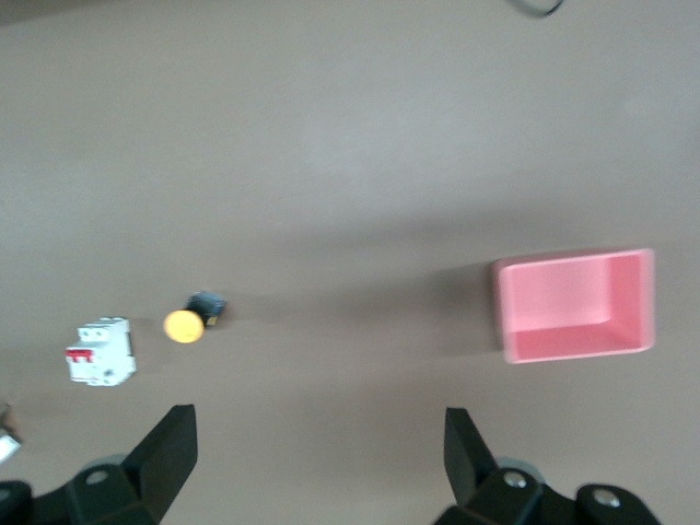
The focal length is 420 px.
Identify the one nearer the gripper fingertips: the yellow button or the pink bin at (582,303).
=> The yellow button.
